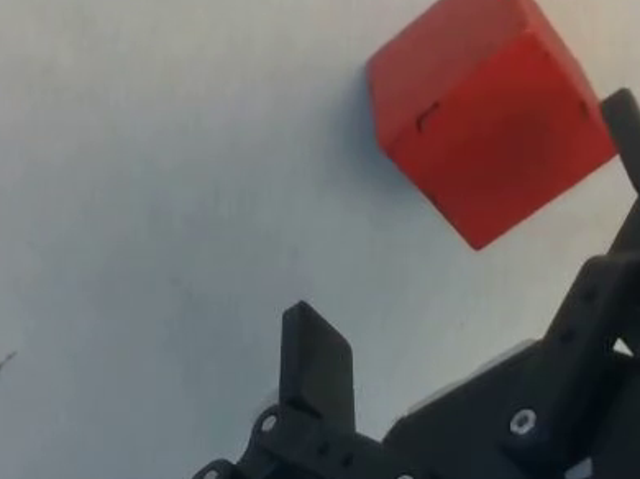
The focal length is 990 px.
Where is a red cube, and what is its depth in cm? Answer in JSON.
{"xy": [486, 99], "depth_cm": 26.2}
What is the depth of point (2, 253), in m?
0.348
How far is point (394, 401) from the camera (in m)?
0.403
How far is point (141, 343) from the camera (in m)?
0.378
